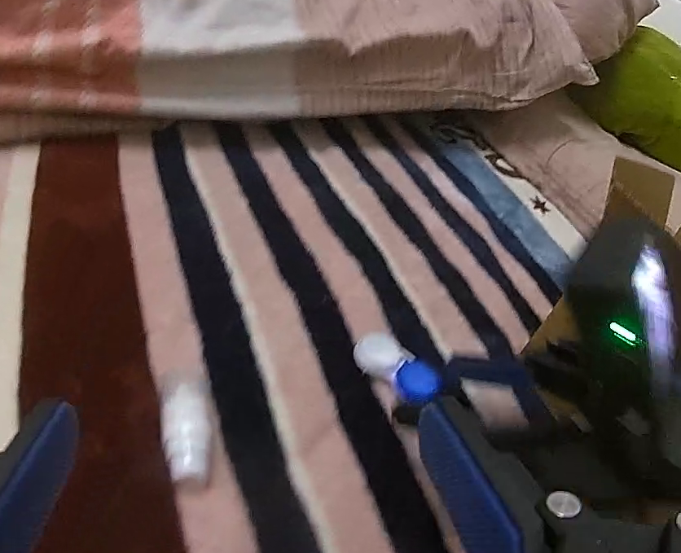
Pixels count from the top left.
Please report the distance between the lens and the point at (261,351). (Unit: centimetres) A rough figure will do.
That's 30 cm.
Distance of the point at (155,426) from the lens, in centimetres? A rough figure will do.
About 23 cm.
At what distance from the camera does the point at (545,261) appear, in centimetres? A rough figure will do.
I'd say 52 cm.
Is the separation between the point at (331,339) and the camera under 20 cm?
no
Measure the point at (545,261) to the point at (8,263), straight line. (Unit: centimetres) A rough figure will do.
I get 50 cm.
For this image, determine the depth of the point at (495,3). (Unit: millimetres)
Roughly 568 mm.
